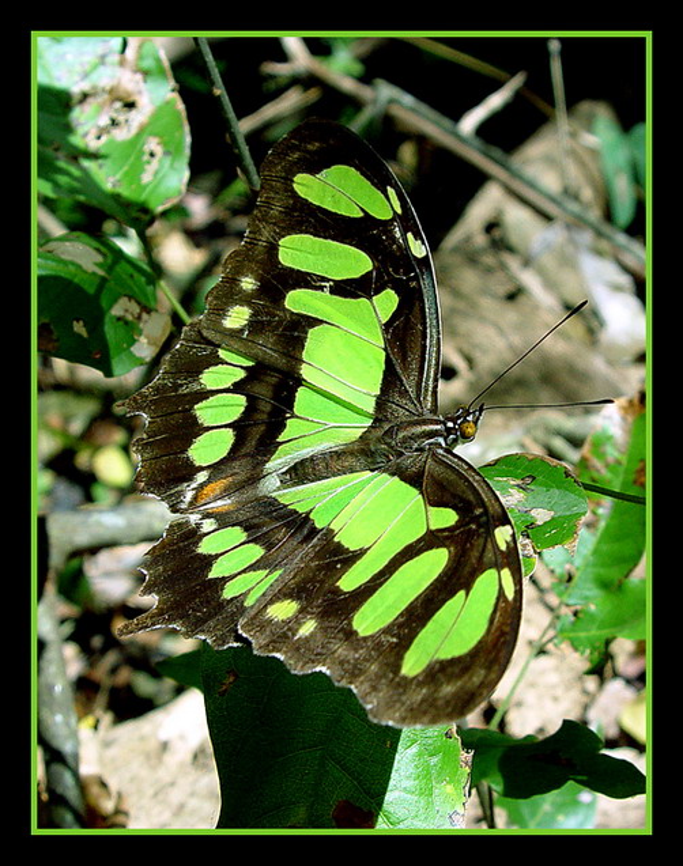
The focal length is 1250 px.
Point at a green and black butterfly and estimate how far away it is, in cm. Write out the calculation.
Location: (331, 454)
Edge pixels: (278, 144), (376, 719)
Size in pixels = sqrt((376 - 278)**2 + (719 - 144)**2) = 583 px
Physical size ~ 9.0 cm
Distance from the camera = focal length * physical size / size in pixels = 1250 * 9.0 / 583 = 19.3 cm
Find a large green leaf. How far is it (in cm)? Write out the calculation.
Location: (320, 753)
Edge pixels: (184, 674), (461, 808)
Size in pixels = sqrt((461 - 184)**2 + (808 - 674)**2) = 308 px
Physical size ~ 4.4 cm
Distance from the camera = focal length * physical size / size in pixels = 1250 * 4.4 / 308 = 17.9 cm
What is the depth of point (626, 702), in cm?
26.3
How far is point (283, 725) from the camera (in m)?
0.180
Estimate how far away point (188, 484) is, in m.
0.196
